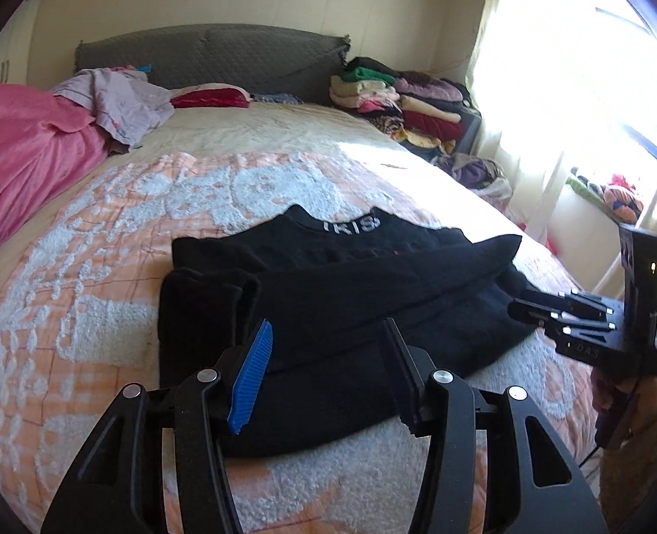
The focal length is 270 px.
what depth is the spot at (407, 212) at 452 mm
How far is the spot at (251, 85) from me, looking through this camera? 1463 mm
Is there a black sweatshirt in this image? yes
